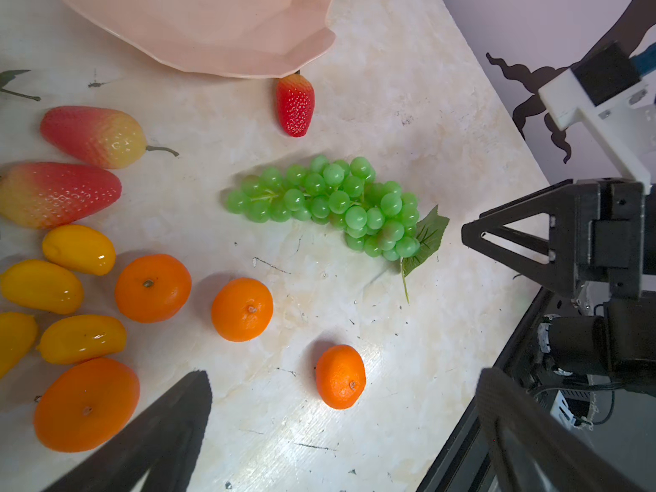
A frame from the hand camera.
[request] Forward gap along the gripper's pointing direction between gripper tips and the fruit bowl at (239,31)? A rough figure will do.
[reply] 11 inches
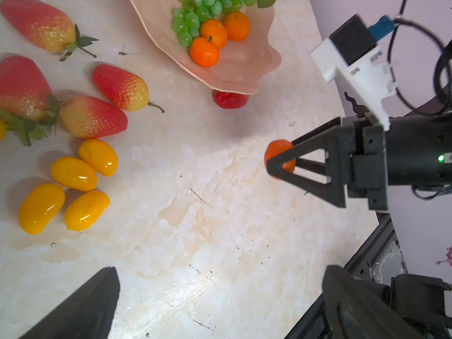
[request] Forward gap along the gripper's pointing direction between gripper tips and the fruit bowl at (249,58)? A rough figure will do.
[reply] 13 inches
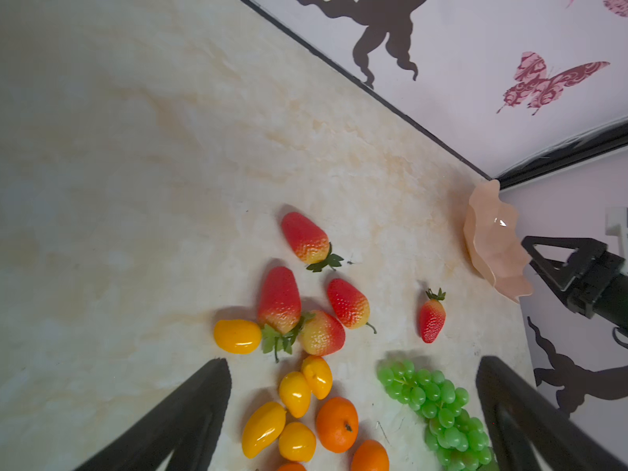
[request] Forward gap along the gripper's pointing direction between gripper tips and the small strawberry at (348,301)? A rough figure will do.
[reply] 6 inches
